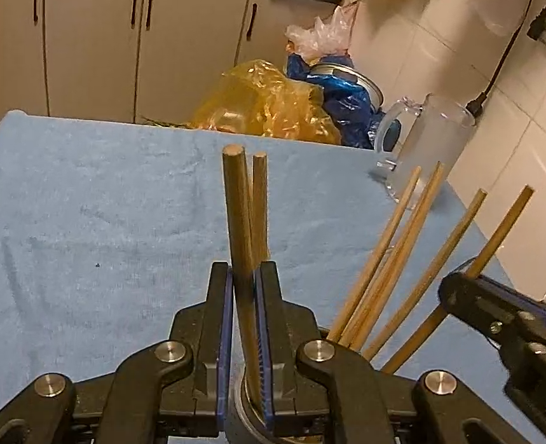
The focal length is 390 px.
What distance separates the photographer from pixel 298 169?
1.765ft

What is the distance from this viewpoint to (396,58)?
0.96 m

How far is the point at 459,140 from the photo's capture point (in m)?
0.47

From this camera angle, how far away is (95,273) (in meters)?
0.34

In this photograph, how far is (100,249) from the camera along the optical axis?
0.36 m

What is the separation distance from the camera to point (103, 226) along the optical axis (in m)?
0.38

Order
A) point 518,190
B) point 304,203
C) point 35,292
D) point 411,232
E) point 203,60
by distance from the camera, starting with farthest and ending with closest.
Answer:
1. point 203,60
2. point 518,190
3. point 304,203
4. point 35,292
5. point 411,232

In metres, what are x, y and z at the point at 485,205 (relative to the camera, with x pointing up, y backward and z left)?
(0.021, -0.684, -0.416)

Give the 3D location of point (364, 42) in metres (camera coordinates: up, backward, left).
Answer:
(0.552, -1.115, -0.297)

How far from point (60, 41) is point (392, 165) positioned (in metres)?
1.25

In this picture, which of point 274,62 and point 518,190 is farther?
point 274,62

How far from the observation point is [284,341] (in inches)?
3.28

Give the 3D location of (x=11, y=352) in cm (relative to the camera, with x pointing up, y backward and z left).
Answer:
(-11.6, -25.8, 21.0)

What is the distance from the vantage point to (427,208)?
0.21 meters

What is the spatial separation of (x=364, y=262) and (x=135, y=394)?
0.40 m

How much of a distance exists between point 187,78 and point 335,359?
4.776 ft

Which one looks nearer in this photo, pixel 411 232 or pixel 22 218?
pixel 411 232

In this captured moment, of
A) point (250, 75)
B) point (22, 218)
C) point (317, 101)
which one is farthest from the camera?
point (317, 101)

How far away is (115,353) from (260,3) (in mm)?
1268

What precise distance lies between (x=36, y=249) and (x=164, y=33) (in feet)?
3.75

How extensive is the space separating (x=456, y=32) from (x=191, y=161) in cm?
66.1

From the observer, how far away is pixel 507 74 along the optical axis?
1.984 feet

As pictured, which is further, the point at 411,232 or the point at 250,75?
the point at 250,75
